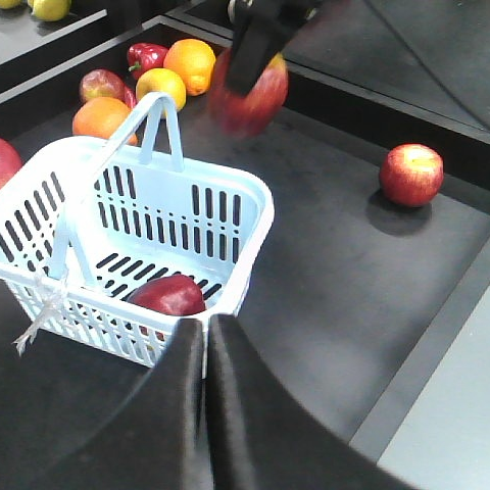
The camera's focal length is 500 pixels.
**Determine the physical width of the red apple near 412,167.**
Roughly 75 mm

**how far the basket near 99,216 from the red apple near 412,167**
Roughly 402 mm

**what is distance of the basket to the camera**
Roughly 646 mm

